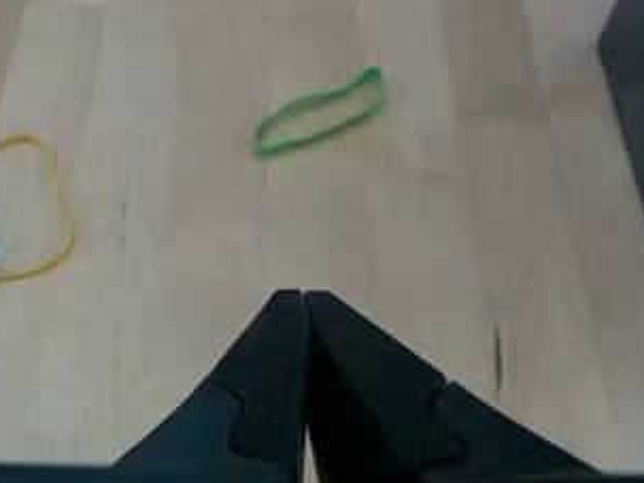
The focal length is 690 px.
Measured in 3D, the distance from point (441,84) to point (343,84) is 5.1 centimetres.
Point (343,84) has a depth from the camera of 36.0 centimetres.
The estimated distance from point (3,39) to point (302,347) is 34.0 centimetres.
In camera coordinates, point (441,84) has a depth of 36.7 centimetres.
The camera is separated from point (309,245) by 31.5 centimetres.
